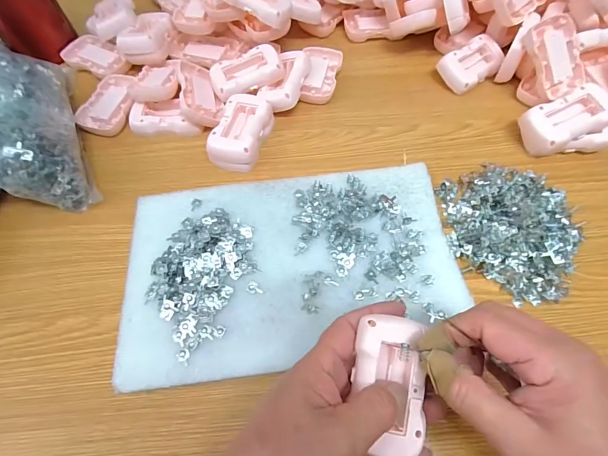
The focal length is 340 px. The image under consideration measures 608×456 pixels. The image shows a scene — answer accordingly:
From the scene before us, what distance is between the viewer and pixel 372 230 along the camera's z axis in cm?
33.3

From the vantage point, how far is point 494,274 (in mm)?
320

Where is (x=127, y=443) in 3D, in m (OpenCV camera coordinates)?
(-0.135, 0.165, 0.264)

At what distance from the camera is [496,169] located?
0.375 meters

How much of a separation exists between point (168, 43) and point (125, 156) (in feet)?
0.581

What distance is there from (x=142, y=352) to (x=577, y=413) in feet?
0.958

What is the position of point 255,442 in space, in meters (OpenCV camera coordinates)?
(-0.025, 0.113, 0.181)

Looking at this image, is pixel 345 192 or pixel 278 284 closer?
pixel 278 284

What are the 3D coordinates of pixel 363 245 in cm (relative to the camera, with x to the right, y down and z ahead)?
(5.7, 1.7, 32.6)

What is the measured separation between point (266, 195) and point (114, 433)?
24.0 cm

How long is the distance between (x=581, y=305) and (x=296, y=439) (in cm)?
29.3

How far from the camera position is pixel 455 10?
0.407 metres

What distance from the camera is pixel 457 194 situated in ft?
1.189

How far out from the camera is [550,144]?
1.197 feet

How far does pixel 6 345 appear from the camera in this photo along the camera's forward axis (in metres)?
0.306

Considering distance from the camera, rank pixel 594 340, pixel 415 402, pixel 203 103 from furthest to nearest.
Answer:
1. pixel 203 103
2. pixel 594 340
3. pixel 415 402

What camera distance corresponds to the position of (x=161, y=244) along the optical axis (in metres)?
0.329

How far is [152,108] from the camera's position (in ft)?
1.373

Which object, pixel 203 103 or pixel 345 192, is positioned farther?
pixel 203 103

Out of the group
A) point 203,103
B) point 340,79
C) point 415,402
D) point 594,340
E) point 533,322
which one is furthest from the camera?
point 340,79

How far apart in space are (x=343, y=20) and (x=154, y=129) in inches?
12.16

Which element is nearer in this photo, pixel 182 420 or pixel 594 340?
pixel 182 420

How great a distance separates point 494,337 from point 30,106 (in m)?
0.446
